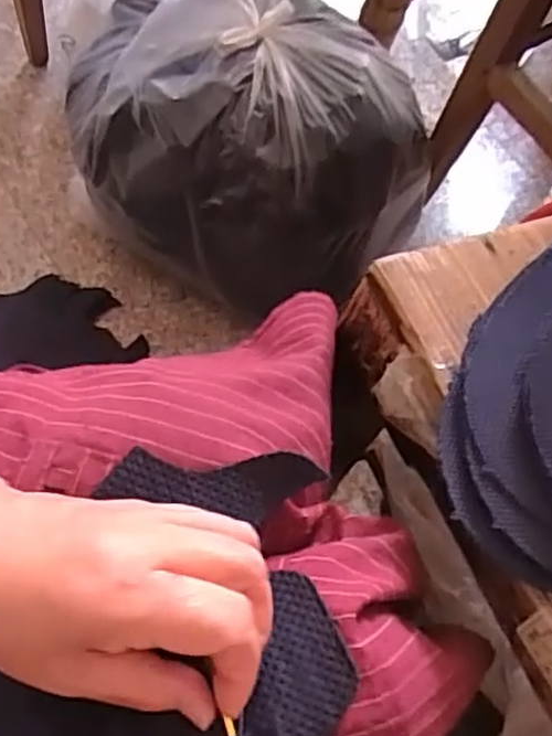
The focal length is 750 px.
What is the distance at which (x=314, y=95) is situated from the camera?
73.5cm

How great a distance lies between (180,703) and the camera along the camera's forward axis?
0.898ft

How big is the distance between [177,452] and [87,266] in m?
0.621

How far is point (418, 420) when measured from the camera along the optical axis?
1.312 feet

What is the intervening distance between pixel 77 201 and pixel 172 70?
0.285 meters

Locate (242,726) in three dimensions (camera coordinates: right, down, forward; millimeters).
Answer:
(-14, 142, 285)

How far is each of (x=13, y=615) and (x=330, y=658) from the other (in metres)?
0.128

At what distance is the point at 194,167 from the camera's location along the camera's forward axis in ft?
2.402

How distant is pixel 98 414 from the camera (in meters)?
0.356

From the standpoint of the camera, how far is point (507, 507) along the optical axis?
34.6 cm

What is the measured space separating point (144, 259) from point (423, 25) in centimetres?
64.0

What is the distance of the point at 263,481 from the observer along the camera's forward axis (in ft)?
1.120

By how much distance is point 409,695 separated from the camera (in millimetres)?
321

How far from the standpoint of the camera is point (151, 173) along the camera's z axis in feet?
2.441

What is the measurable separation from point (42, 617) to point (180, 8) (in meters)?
0.617

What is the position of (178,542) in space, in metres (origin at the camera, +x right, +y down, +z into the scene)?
(-0.037, 0.065, 0.271)

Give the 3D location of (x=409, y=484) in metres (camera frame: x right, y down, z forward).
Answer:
(0.105, 0.098, 0.623)
